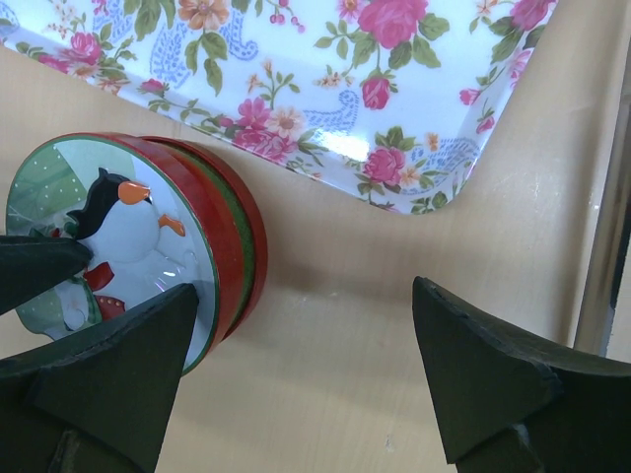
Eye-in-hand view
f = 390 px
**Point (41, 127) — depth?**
Looks like 21.0 cm.

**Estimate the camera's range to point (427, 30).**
15.4 cm or so.

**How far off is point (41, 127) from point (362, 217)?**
It comes to 18.1 cm.

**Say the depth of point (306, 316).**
19.2 cm from the camera.

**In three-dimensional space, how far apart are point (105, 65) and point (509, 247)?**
The distance is about 20.7 cm.

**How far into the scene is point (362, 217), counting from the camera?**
The camera is 17.6 cm from point (362, 217).

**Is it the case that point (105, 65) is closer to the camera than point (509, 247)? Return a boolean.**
false

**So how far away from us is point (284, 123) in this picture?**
That's 17.5 cm.

